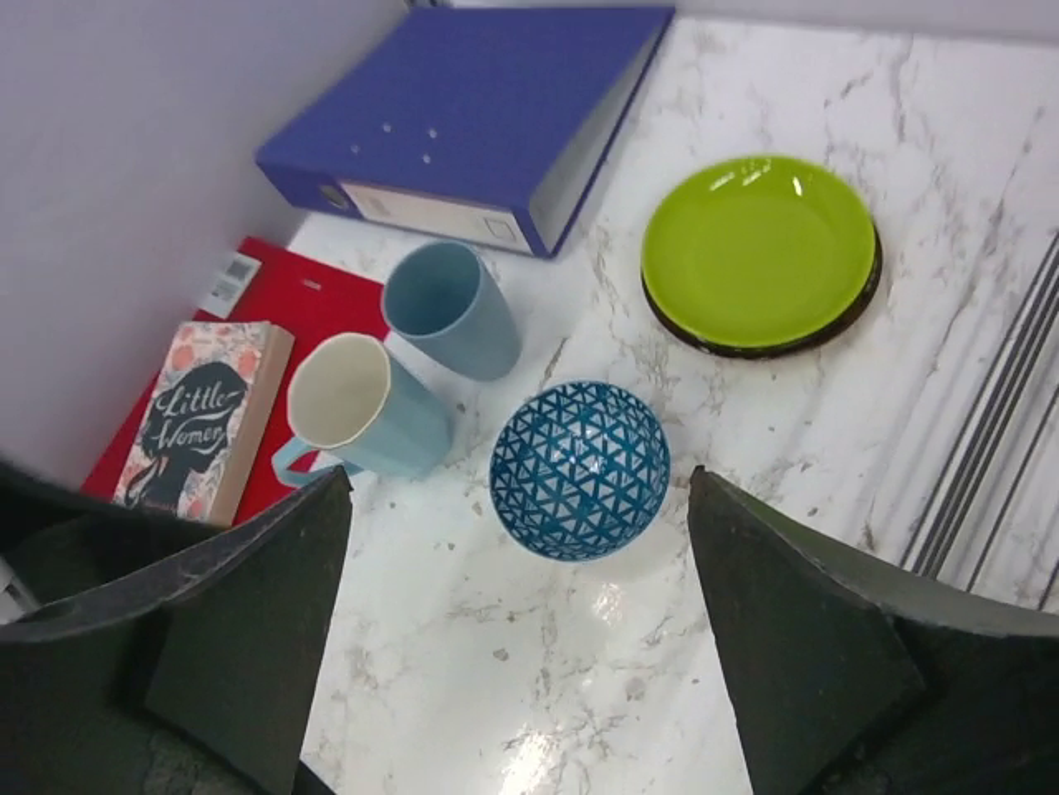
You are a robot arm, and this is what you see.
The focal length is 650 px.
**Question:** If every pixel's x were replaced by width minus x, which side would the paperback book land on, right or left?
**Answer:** Right.

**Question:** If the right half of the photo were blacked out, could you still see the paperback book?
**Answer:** Yes.

